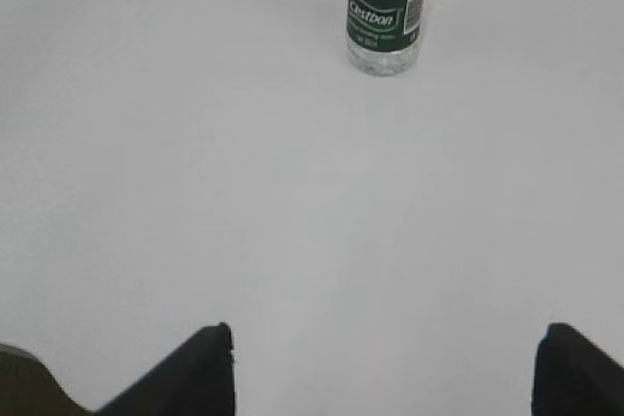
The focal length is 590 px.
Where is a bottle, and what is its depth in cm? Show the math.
Pixel: (387, 11)
Edge pixels: (346, 14), (422, 16)
Apparent span = sqrt((422 - 346)^2 + (16 - 14)^2) = 76 px
True span: about 5.6 cm
Depth = focal length * true span / apparent span = 590 * 5.6 / 76 = 43.5 cm
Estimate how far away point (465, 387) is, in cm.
34.3
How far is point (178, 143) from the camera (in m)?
0.423
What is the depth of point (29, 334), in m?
0.342
